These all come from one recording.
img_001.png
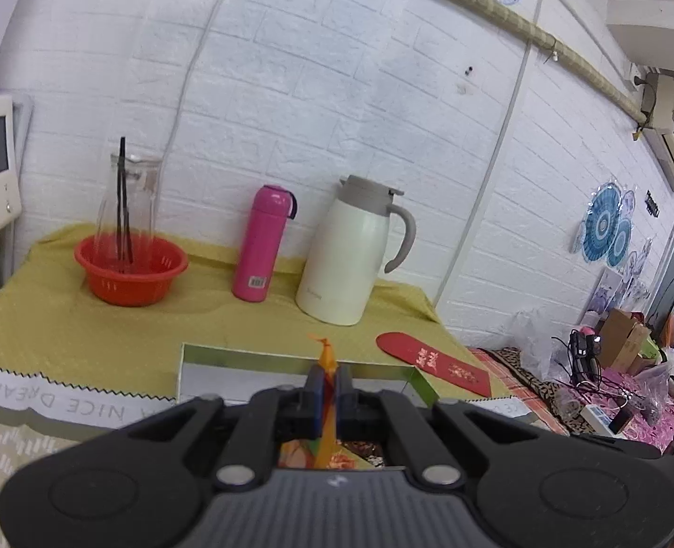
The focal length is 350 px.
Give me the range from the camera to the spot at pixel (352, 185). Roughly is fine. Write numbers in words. fifty-nine centimetres
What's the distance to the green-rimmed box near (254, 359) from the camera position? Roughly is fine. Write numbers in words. thirty-four centimetres
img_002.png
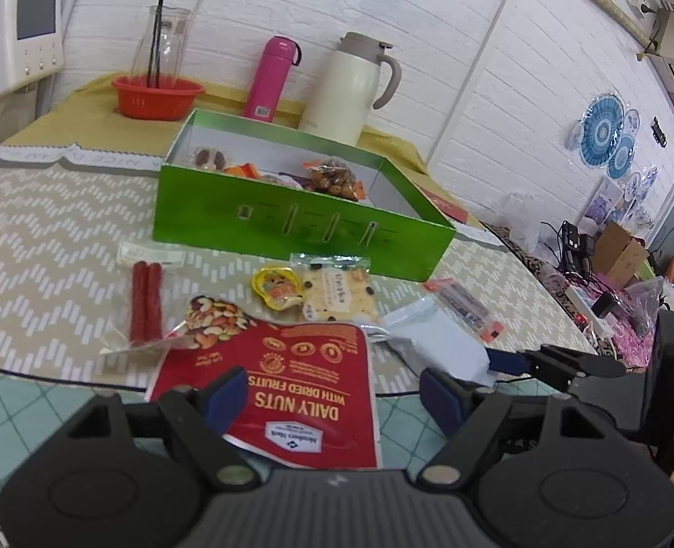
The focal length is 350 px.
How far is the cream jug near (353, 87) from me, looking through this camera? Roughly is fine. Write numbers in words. sixty-two centimetres
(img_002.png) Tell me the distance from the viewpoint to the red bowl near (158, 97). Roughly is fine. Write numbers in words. forty-seven centimetres
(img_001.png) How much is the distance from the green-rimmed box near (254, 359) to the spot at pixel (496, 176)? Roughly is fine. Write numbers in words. seventy-one centimetres
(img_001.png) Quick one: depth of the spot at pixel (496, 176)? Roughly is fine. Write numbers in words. seventy-six centimetres
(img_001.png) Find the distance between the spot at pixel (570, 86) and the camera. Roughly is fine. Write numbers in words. seventy-three centimetres
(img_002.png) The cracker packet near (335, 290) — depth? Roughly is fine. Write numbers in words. twenty-seven centimetres
